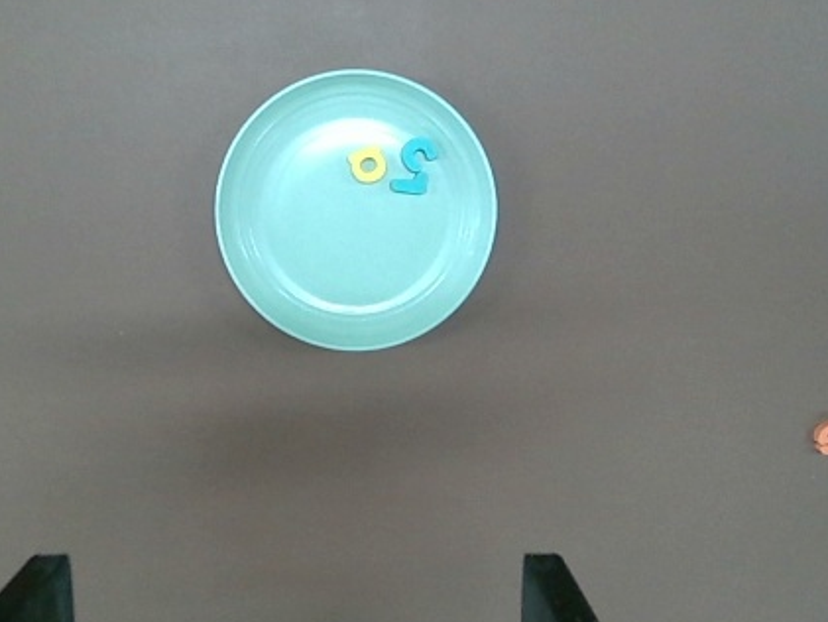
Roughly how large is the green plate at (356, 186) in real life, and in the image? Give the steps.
True span ≈ 19.8 cm
Opposite edges: (217, 210), (496, 210)
Span in pixels = 496 − 217 = 279 px
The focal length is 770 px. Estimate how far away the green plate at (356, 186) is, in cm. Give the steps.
Distance from the camera = focal length × true span ÷ span in pixels = 770 × 19.8 ÷ 279 = 54.6 cm
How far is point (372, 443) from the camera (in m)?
0.591
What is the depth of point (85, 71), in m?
0.536
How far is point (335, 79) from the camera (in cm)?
52.4
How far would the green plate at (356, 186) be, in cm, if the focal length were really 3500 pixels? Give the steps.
Distance from the camera = focal length × true span ÷ span in pixels = 3500 × 19.8 ÷ 279 = 248.4 cm
